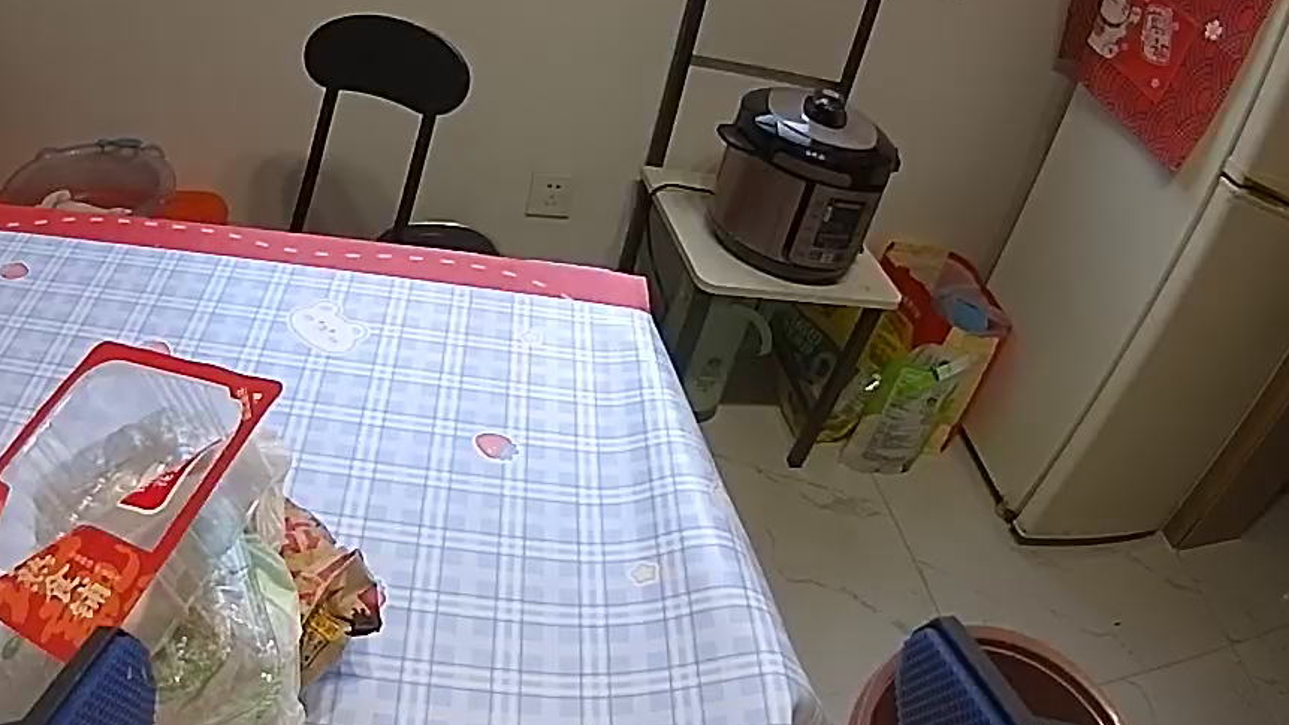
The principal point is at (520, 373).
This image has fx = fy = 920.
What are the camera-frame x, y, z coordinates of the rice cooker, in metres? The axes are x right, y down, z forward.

(0.428, -0.284, 1.324)

